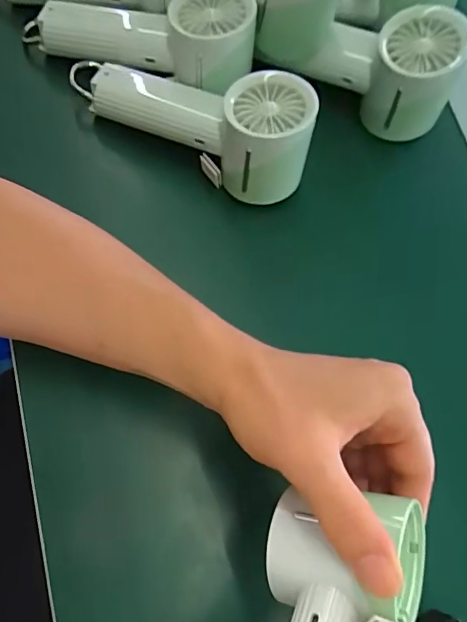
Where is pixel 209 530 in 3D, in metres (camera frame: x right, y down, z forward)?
(-0.017, 0.151, 0.284)

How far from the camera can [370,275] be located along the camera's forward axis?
1.874 ft

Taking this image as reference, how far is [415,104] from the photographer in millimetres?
418

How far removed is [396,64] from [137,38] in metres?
0.19

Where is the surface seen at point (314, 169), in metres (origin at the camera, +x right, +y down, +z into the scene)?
(0.069, -0.116, 0.490)

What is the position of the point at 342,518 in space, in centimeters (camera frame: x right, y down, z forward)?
(4.4, 8.9, 18.4)

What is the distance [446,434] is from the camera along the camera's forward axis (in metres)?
0.57

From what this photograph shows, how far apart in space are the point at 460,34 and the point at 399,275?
0.740 ft

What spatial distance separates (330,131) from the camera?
45.9 cm

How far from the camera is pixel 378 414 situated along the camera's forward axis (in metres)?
0.22

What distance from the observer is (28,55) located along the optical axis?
17.57 inches

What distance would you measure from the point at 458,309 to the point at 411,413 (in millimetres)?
369

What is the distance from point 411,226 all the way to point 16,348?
407 mm

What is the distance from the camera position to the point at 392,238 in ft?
1.78

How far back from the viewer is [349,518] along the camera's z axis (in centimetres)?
18.3

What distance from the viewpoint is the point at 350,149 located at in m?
0.47

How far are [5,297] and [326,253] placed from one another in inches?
14.93
